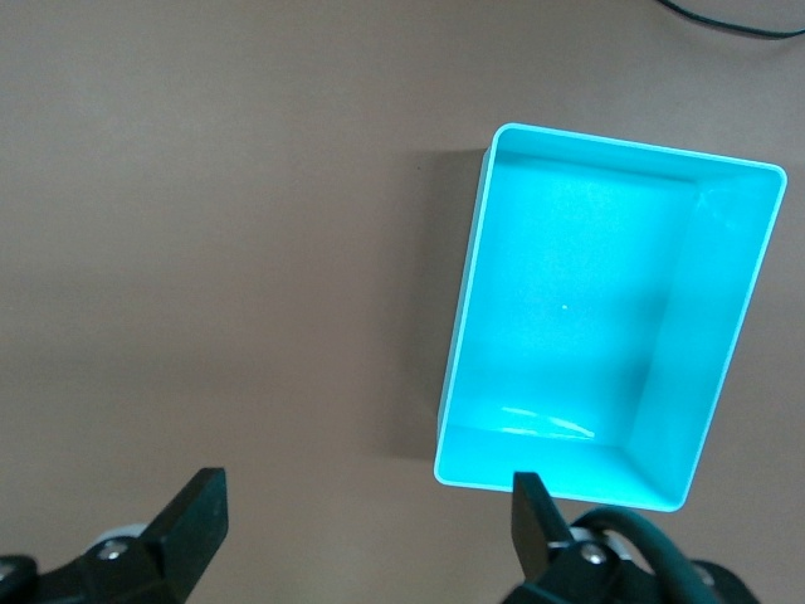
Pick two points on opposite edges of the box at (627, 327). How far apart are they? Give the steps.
True size ≈ 25.3 cm
Edges: (459, 298), (734, 346)
Apparent size = √((734 − 459)² + (346 − 298)²) = 279 px
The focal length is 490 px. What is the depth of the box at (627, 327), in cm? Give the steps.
Depth = focal length × true size / apparent size = 490 × 25.3 / 279 = 44.4 cm
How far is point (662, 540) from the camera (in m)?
0.103
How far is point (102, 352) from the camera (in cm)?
52.6
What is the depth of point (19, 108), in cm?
47.1
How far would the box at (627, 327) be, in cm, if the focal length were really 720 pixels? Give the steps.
Depth = focal length × true size / apparent size = 720 × 25.3 / 279 = 65.3 cm
